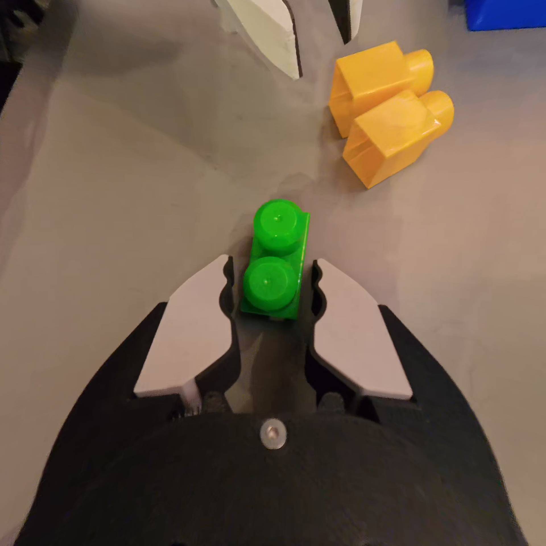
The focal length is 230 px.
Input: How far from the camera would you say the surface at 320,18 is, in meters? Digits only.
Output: 0.188
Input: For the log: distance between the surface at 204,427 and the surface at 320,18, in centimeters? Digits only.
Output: 28.4
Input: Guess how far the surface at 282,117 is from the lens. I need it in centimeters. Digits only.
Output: 17.3
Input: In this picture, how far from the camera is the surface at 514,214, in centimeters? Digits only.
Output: 14.5
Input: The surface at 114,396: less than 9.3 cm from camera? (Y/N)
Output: Y
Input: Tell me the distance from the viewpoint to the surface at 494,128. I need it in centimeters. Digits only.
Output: 15.7
